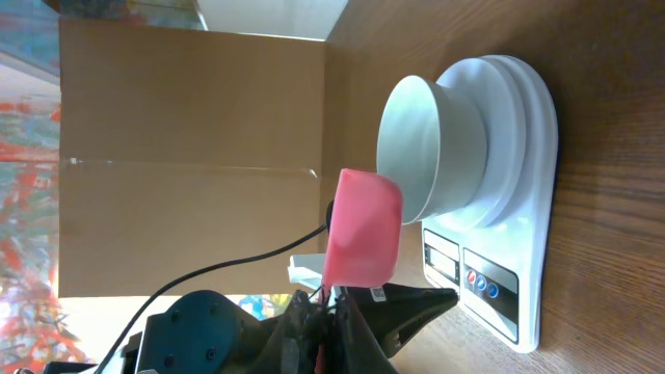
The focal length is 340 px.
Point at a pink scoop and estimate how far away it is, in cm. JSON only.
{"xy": [366, 222], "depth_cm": 10.3}
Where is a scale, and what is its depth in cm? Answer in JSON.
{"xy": [483, 239], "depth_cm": 27.0}
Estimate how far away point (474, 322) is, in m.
0.317
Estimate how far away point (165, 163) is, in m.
1.003
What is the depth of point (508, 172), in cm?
22.7
